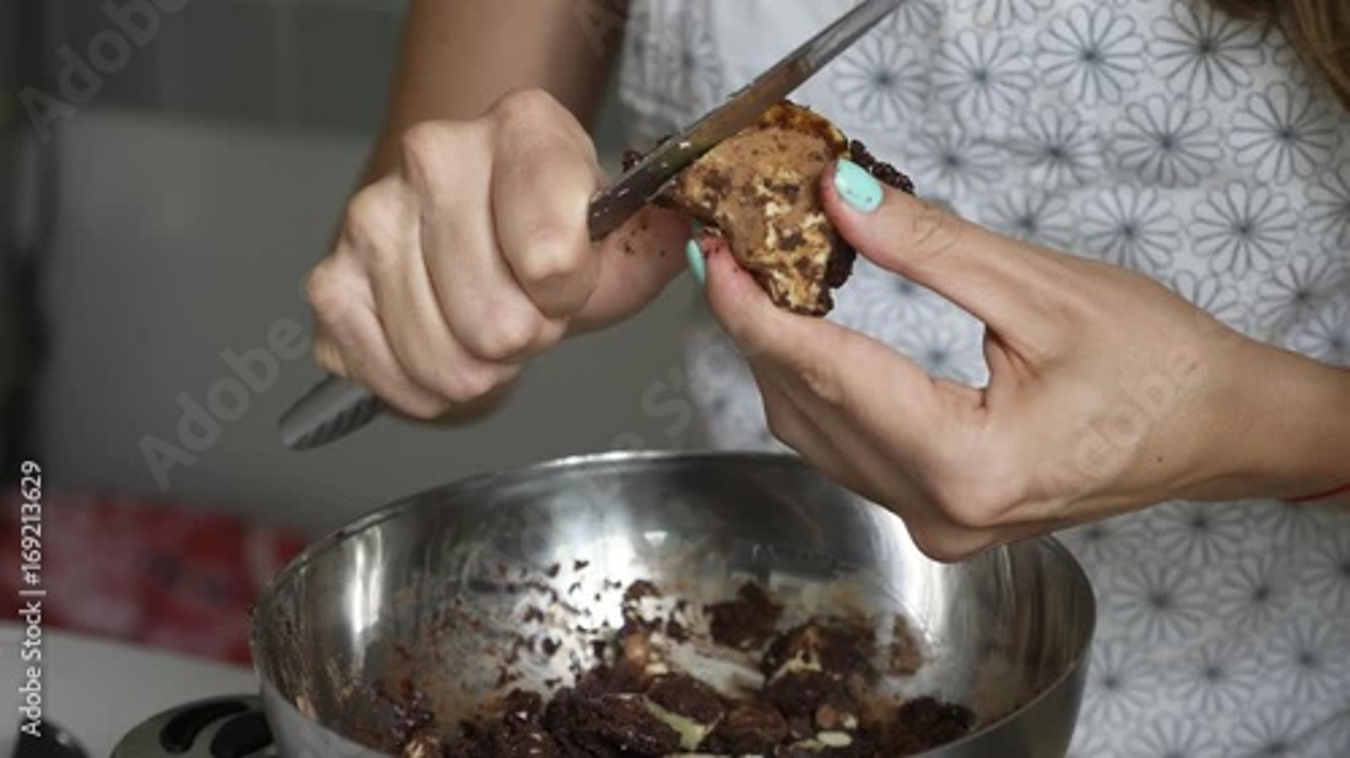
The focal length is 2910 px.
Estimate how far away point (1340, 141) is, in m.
0.854
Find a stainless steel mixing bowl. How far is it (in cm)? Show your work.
Location: (681, 543)
Edges: (260, 608), (1086, 592)
Size in the image = √((1086 - 260)² + (608 - 592)²) = 826 px
Actual size ≈ 23.5 cm
Depth = focal length · actual size / size in the image = 2910 · 23.5 / 826 = 82.8 cm
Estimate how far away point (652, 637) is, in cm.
84.5
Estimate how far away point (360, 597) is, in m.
0.804
